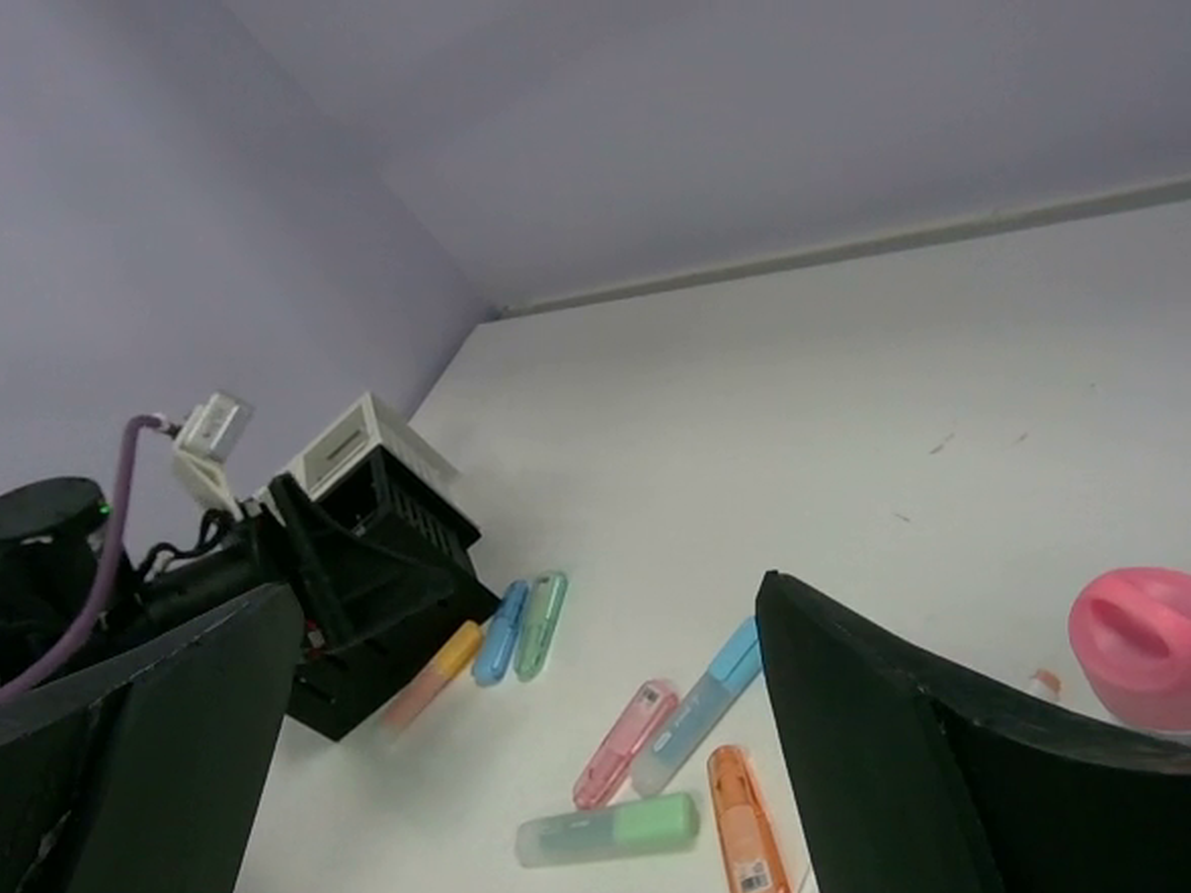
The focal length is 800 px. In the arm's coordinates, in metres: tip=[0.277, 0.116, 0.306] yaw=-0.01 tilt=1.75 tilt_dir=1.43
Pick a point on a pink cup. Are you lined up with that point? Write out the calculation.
Pink cup: at (1143, 644)
Where the gripper would land if lowered vertically: below the image
Error right in the image ≈ 0.103 m
Error up in the image ≈ 0.047 m
Image right, in the arm's axes = (cos(yaw), sin(yaw)) = (cos(-0.01), sin(-0.01)) = (1.000, -0.010)
Image up, in the arm's axes = (-sin(yaw), cos(yaw)) = (0.010, 1.000)
Move = error right × image right + error up × image up = 0.103 × (1.000, -0.010) + 0.047 × (0.010, 1.000) = (0.103, 0.046) m
Target = tip + move = (0.277, 0.116) + (0.103, 0.046) = (0.380, 0.162) m
Distance to move = √(0.103² + 0.046²) = 0.113 m
Lined up (within 0.02 m)? 0.113 ≥ 0.02, so no
